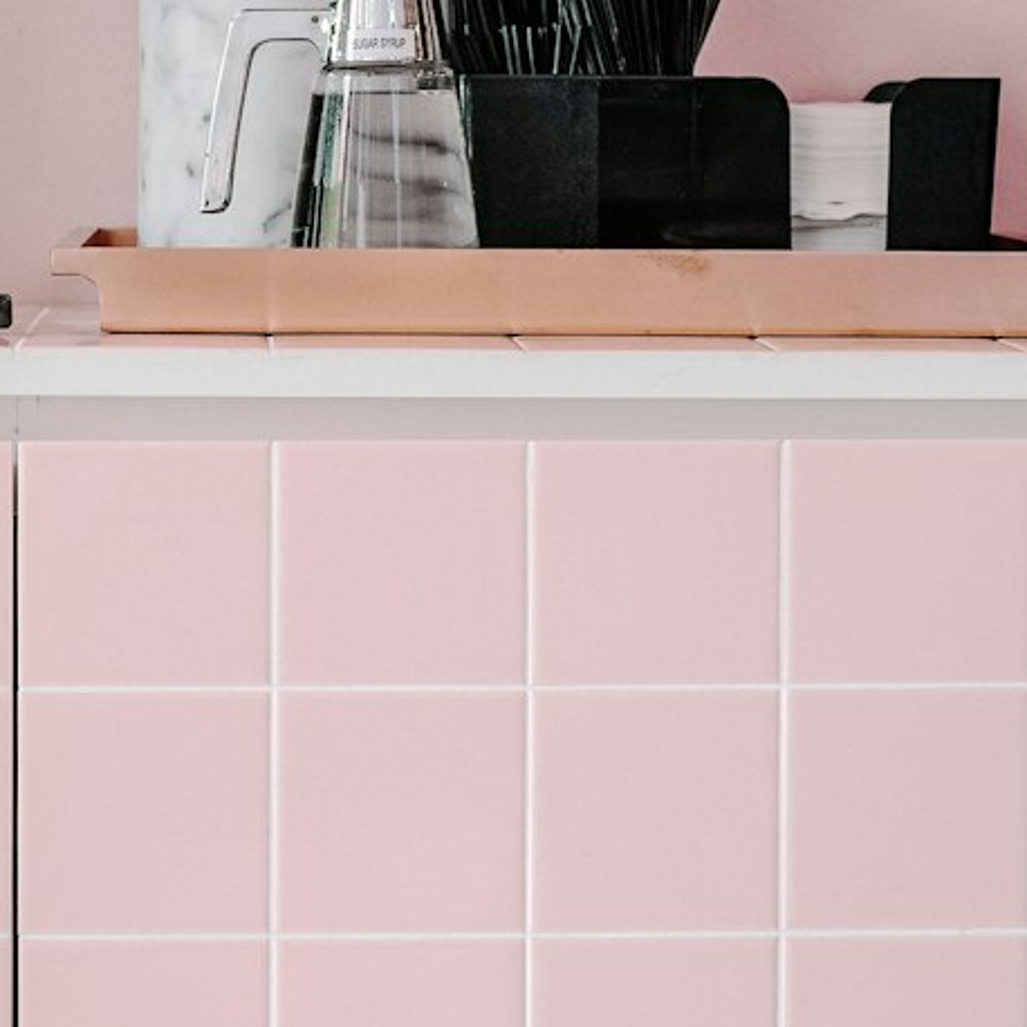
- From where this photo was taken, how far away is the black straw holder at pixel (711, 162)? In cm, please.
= 160.9
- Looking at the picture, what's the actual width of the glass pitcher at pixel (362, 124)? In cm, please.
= 11.6
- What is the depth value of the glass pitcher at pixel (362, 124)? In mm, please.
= 1608
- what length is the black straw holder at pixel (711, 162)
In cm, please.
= 21.1
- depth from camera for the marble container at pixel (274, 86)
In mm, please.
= 1646
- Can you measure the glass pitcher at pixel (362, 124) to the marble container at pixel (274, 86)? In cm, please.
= 5.2
